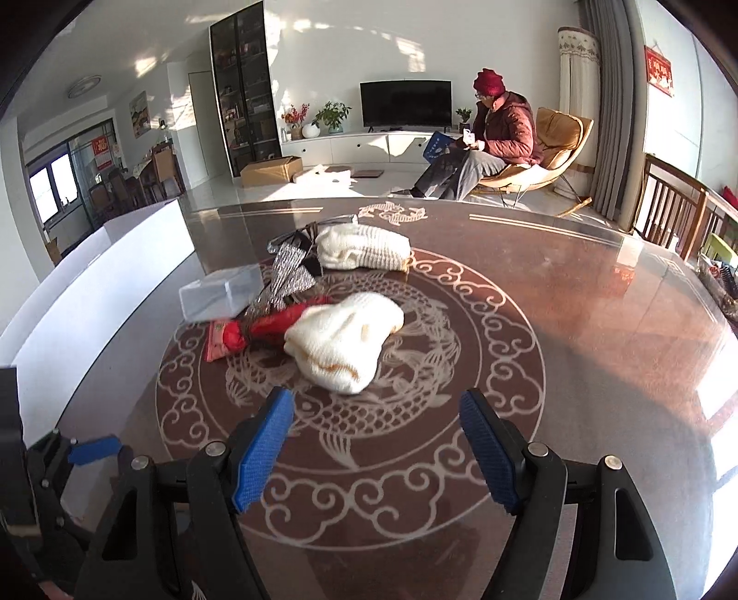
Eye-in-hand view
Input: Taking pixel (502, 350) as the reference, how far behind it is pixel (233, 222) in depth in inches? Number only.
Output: 11.2
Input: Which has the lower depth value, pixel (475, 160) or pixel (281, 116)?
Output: pixel (475, 160)
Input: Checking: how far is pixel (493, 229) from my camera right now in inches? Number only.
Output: 16.1
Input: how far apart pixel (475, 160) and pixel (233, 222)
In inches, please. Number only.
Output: 53.5
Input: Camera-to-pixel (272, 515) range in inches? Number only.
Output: 5.6
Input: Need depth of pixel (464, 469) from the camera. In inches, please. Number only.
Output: 6.4
